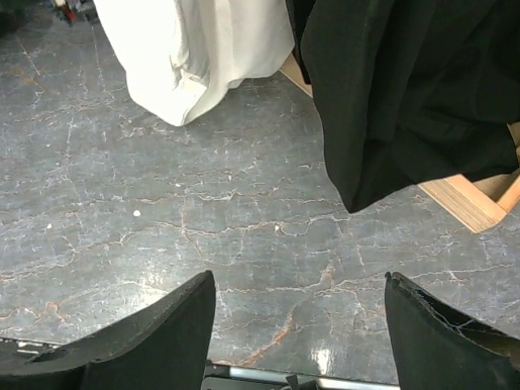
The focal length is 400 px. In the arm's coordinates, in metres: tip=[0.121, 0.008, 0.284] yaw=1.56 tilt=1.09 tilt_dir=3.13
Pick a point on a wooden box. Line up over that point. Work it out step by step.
Wooden box: pixel (480, 204)
Spot straight below the gripper: (302, 308)
Offset right in the image ≈ 0.179 m
Offset up in the image ≈ 0.100 m
Image right, in the arm's axes = (cos(yaw), sin(yaw)) = (cos(1.56), sin(1.56)) = (0.011, 1.000)
Image up, in the arm's axes = (-sin(yaw), cos(yaw)) = (-1.000, 0.011)
Move = offset right × image right + offset up × image up = 0.179 × (0.011, 1.000) + 0.100 × (-1.000, 0.011) = (-0.098, 0.180) m
Target = tip + move = (0.121, 0.008) + (-0.098, 0.180) = (0.023, 0.188) m
Distance to move = √((-0.098)² + 0.180²) = 0.205 m
Lined up before moving (within 0.02 m)? 0.205 ≥ 0.02, so no
